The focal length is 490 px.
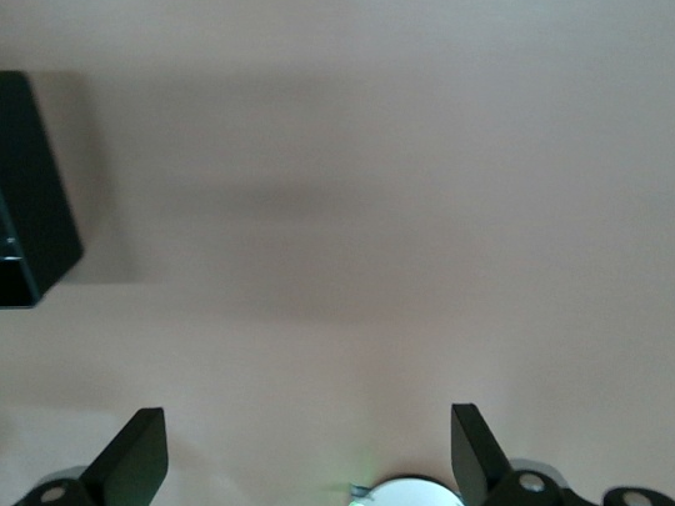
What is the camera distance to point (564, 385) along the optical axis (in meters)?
0.59

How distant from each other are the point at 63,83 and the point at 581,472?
794mm

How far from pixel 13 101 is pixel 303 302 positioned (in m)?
0.37

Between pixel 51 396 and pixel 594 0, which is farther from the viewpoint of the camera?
pixel 51 396

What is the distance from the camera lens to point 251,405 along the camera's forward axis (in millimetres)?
670

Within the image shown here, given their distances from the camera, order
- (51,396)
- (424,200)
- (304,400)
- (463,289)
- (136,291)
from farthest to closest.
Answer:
(51,396), (304,400), (136,291), (463,289), (424,200)

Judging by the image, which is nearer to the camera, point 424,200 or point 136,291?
point 424,200

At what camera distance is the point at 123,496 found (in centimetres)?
12.2

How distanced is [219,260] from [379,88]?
0.27 meters

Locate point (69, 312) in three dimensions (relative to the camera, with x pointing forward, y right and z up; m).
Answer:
(0.639, -0.353, -0.079)

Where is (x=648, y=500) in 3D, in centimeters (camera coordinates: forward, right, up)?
(9.5, 6.1, -4.8)

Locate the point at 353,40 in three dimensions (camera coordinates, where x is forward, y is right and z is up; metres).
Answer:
(0.451, 0.015, 0.201)

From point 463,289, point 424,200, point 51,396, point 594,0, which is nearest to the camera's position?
point 594,0

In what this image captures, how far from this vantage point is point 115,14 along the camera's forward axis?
46.6cm

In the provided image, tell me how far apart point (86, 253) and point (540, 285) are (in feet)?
1.77

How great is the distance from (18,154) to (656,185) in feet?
2.11

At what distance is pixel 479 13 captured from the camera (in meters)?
0.43

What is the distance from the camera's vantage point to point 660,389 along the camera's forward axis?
1.899 feet

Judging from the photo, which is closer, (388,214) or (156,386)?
(388,214)

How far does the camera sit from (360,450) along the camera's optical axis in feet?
2.24

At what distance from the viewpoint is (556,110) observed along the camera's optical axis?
45.6 cm

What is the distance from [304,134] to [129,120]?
0.19m

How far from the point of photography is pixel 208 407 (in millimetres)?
682
